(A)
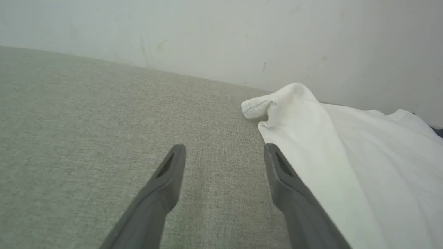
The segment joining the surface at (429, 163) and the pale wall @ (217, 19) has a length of 397 mm.
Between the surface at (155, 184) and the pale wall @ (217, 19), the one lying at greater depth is the pale wall @ (217, 19).
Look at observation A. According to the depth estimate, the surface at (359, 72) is 454 mm from the camera.
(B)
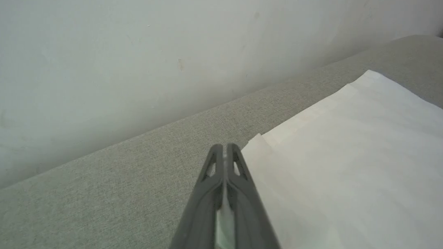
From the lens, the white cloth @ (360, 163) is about 178 mm away.
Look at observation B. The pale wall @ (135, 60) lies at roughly 257 mm from the camera.
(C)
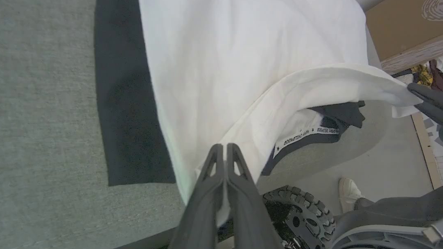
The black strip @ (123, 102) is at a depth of 143 mm.
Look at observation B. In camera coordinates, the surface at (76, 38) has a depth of 211 mm.
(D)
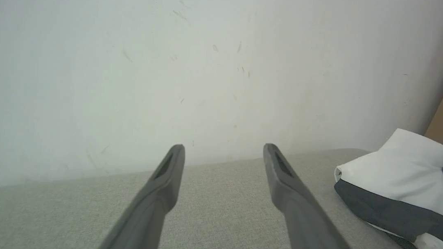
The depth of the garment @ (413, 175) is 298 mm.
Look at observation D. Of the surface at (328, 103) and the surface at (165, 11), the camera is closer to the surface at (165, 11).
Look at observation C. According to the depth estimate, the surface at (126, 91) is 143 mm from the camera.
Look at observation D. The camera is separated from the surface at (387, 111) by 738 mm.
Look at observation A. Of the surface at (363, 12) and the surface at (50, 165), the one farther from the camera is the surface at (363, 12).
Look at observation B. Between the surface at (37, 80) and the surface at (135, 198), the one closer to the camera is the surface at (135, 198).
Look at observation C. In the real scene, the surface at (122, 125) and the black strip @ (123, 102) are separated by 17 mm, point to point.
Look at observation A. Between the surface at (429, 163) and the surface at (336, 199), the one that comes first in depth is the surface at (336, 199).
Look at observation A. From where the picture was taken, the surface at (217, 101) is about 237 mm away.
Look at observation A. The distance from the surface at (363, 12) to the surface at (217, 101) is 373 mm.
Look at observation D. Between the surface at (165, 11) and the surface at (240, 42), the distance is 184 mm.
